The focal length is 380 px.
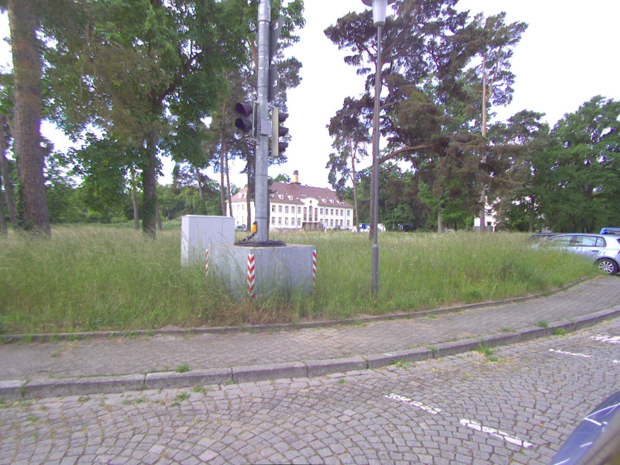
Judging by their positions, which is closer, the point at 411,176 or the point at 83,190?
the point at 83,190

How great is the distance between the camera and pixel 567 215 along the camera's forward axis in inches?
3036

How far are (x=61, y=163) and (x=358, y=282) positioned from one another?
44.2ft

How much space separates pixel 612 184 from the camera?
229 feet

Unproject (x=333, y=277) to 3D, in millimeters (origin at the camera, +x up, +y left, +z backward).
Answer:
(-837, -438, -7527)

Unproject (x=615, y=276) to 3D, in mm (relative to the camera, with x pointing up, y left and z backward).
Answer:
(-1340, -9596, -12752)

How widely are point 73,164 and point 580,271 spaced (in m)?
18.3

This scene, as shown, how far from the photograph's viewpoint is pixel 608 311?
296 inches

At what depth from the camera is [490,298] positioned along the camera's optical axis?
308 inches

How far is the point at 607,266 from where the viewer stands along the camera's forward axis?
46.8 ft

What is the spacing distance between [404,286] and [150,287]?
448 centimetres

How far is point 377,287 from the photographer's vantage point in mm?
6828

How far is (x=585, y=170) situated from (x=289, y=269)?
85204mm

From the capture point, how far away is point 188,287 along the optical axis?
230 inches

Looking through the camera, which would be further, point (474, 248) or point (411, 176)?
point (411, 176)

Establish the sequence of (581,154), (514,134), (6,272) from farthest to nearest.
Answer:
(581,154), (514,134), (6,272)

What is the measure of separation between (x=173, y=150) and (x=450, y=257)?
16.0 meters

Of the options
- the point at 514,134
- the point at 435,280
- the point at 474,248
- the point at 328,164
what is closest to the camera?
the point at 435,280

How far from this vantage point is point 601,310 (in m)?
7.55

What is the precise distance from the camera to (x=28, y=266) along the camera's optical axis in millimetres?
5958

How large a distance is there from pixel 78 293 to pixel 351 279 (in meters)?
4.39

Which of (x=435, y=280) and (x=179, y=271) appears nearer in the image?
(x=179, y=271)

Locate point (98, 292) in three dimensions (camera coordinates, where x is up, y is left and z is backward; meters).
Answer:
(-0.87, 3.21, -5.66)
